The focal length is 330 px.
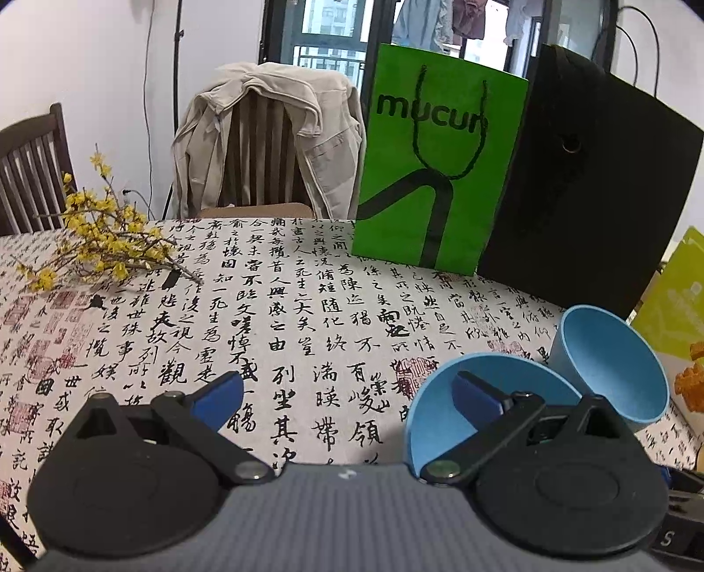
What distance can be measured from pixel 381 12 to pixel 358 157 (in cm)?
109.8

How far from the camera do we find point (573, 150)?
29.7 centimetres

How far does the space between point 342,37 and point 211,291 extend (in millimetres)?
2479

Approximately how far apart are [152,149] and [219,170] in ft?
2.354

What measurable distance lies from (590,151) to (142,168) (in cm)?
183.4

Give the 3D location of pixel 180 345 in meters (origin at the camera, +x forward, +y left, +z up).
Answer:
(0.291, 0.165, -0.051)

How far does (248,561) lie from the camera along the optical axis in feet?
0.115

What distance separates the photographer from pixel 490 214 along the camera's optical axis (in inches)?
15.24

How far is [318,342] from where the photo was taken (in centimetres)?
32.0

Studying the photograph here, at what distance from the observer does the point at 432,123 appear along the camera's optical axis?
1.088 ft

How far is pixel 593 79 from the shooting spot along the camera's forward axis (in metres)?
0.239

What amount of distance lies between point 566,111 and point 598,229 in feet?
0.519

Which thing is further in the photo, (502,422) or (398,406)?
(398,406)

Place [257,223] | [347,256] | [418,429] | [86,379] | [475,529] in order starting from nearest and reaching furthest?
1. [475,529]
2. [418,429]
3. [86,379]
4. [347,256]
5. [257,223]

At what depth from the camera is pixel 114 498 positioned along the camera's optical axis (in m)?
0.040

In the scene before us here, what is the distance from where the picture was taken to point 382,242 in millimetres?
436

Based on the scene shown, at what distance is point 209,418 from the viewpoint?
0.338ft

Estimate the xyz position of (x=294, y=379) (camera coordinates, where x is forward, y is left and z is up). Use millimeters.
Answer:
(280, 48, -76)

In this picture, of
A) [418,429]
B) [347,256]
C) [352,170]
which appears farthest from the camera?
[352,170]

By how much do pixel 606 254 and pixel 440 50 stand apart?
89.18 inches

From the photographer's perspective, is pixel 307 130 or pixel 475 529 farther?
pixel 307 130

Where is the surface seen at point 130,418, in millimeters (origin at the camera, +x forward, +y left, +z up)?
(78, 66, -38)

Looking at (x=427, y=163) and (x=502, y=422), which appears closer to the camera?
(x=502, y=422)
